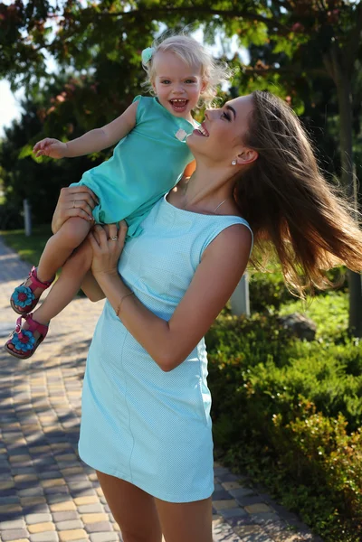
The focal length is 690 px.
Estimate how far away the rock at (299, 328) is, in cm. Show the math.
Opposite edges: (278, 317), (315, 335)
Physical span ≈ 41.2 cm
Span in pixels = √((315 − 278)² + (335 − 317)²) = 41 px
Depth = focal length × physical span / span in pixels = 690 × 41.2 / 41 = 693.4 cm
